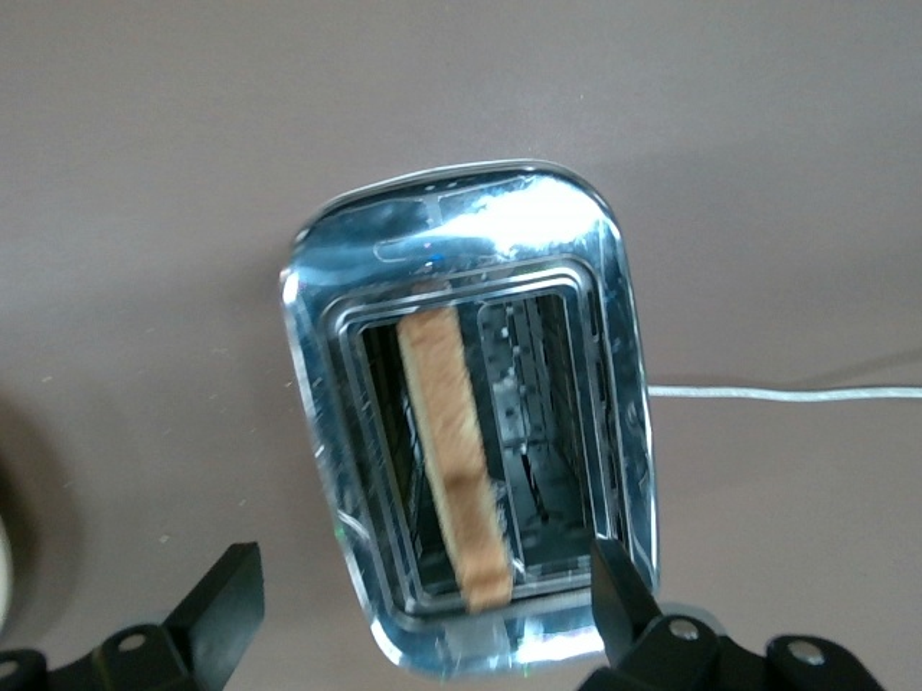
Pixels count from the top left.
Question: Is the toaster on the right-hand or left-hand side of the toast in this picture?
Answer: right

Question: Looking at this image, if the gripper moves 20cm forward, will the fingertips travel beyond the toast? Reply YES or NO.
Answer: YES

